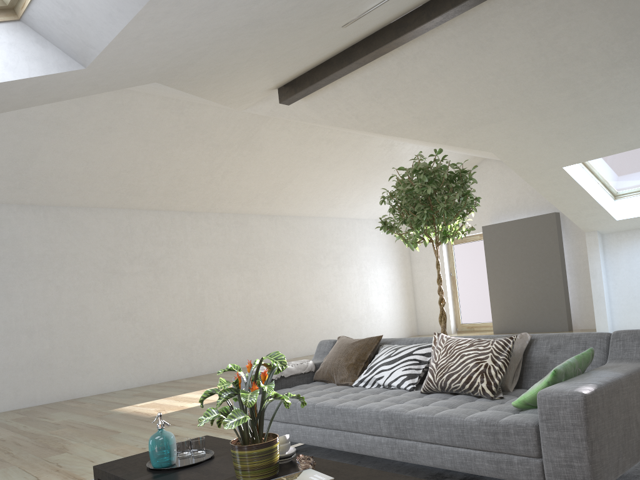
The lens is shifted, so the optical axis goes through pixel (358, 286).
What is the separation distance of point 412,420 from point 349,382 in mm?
1090

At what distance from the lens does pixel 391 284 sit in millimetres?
12805

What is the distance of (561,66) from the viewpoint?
5.71 meters

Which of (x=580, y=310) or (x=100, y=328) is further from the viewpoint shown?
(x=580, y=310)

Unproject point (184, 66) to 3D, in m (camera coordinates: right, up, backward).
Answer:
(-1.27, 1.60, -4.05)

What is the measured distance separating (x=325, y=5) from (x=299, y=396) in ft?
9.59

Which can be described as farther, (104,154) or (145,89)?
(104,154)

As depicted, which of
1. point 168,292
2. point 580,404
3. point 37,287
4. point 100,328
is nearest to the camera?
point 580,404

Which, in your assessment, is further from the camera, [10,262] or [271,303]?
[271,303]

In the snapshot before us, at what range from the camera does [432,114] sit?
6.87 meters

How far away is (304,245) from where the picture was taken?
36.4 feet

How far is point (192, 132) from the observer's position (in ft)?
24.8

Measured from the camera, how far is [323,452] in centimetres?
366

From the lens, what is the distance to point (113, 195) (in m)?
8.23

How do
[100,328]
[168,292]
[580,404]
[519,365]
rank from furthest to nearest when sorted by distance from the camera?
1. [168,292]
2. [100,328]
3. [519,365]
4. [580,404]

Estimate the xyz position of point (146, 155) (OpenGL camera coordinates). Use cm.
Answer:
(-292, 180, -765)

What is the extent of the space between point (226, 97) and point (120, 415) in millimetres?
3641

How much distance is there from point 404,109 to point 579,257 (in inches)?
209

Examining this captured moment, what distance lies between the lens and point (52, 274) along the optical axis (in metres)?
7.85

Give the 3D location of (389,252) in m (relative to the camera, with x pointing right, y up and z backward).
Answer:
(0.71, 0.78, -12.85)

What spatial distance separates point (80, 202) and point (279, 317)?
3.97 meters

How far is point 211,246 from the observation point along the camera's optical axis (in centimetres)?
964

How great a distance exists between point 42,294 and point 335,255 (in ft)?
18.4
